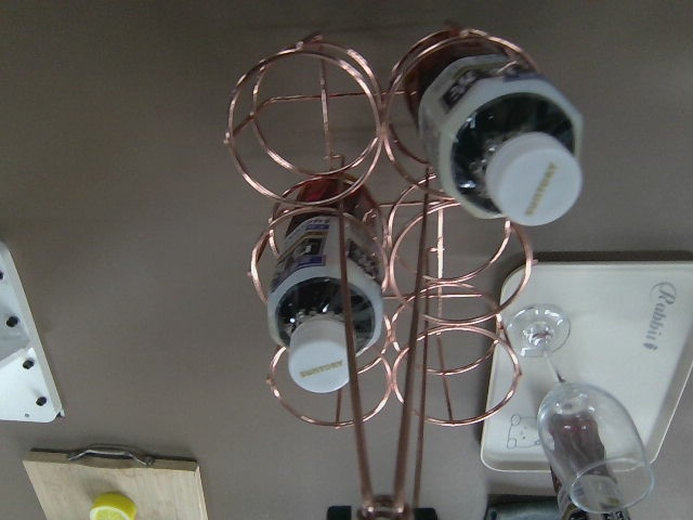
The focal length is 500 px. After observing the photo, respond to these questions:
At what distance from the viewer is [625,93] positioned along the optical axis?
0.438 m

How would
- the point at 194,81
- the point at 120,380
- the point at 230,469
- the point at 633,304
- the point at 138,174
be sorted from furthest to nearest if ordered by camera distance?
the point at 230,469 → the point at 120,380 → the point at 633,304 → the point at 138,174 → the point at 194,81

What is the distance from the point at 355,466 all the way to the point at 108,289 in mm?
394

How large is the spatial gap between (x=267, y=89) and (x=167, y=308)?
0.270 meters

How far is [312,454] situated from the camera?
0.679 m

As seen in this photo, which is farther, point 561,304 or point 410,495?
point 410,495

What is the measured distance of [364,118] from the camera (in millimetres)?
455

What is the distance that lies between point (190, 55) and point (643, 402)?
63.5 cm

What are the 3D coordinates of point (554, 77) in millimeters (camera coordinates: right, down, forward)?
(179, -159, 432)

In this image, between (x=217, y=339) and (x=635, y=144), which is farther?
(x=217, y=339)

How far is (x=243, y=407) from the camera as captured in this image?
0.637 m

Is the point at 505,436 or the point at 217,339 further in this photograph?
the point at 505,436

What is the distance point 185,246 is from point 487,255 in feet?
1.029

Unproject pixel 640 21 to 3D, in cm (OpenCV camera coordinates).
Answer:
(24.0, -19.8, 40.9)

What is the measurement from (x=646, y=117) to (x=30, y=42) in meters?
0.541

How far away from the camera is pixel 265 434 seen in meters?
0.662

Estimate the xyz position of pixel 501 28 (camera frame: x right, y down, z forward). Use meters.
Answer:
(0.128, -0.194, 0.416)

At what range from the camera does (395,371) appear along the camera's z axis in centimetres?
57.5

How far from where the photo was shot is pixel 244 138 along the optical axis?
46.7 centimetres

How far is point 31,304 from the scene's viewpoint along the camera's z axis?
564 millimetres

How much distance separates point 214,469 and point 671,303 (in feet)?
1.988

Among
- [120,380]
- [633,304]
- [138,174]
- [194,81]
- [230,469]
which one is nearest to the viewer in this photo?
[194,81]

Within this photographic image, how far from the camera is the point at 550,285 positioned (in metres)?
0.535
